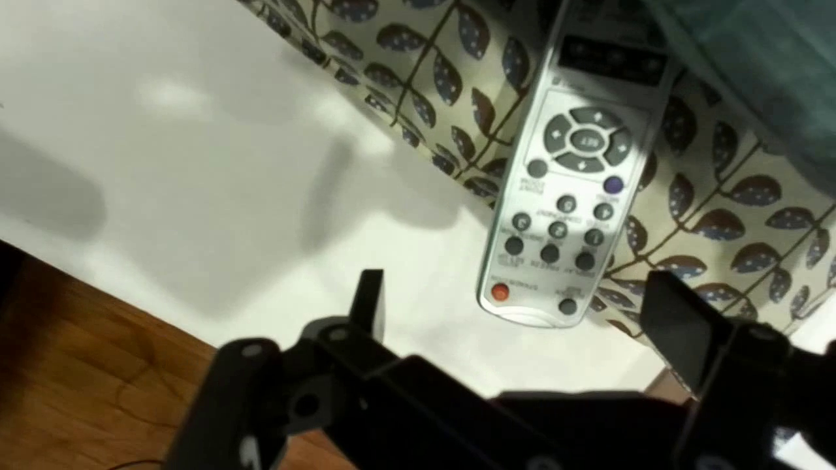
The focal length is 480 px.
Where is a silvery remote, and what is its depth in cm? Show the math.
Position in the image: (608, 67)
Opposite edges: (516, 141), (637, 181)
Span in the image = sqrt((637 - 516)**2 + (181 - 141)**2) = 127 px
True span ~ 4.6 cm
Distance = focal length * true span / span in the image = 480 * 4.6 / 127 = 17.4 cm
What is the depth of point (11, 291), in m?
0.861
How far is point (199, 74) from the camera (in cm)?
29.2
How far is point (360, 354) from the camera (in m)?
0.107
